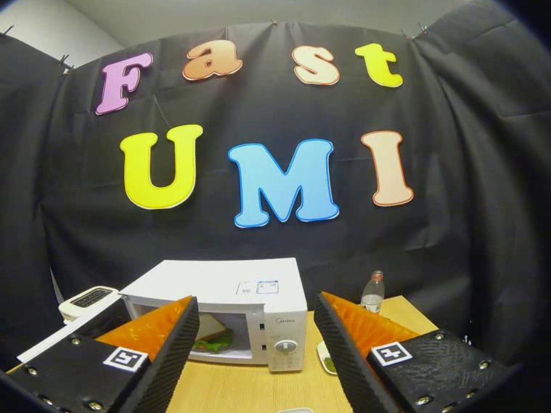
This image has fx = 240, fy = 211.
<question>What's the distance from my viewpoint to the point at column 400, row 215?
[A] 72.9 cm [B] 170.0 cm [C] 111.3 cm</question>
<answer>A</answer>
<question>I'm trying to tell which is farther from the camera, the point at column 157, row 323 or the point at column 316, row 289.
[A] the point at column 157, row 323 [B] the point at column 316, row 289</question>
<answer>B</answer>
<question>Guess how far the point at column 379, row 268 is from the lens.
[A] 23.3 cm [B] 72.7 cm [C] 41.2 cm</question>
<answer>B</answer>
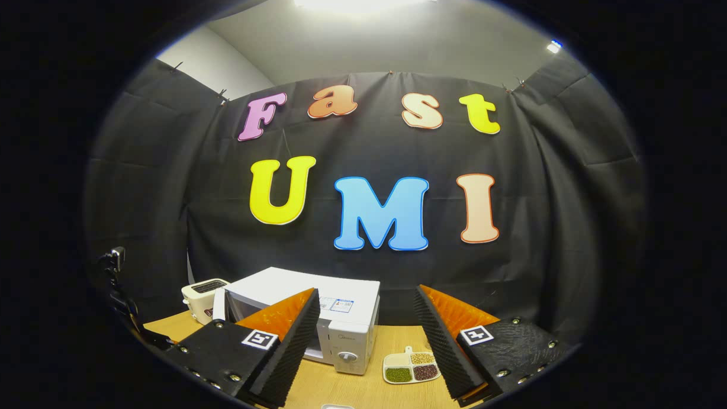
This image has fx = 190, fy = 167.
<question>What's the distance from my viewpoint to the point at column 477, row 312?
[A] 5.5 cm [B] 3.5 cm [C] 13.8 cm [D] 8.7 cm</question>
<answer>D</answer>
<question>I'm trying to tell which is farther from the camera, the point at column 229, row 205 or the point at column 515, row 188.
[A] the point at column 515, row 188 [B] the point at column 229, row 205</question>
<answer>B</answer>
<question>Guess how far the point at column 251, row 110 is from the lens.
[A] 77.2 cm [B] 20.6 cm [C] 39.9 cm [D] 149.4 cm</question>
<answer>A</answer>
